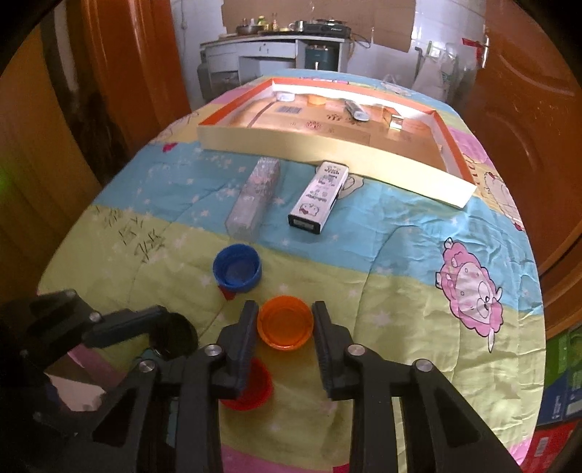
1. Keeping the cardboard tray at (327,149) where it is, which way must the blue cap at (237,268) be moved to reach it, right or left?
Right.
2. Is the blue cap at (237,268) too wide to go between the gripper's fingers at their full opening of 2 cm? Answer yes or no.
Yes.
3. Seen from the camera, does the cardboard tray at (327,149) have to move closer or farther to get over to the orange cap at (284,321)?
Closer.
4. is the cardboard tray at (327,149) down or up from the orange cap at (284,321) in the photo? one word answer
Up.
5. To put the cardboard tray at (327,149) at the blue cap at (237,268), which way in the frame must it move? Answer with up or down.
Down.
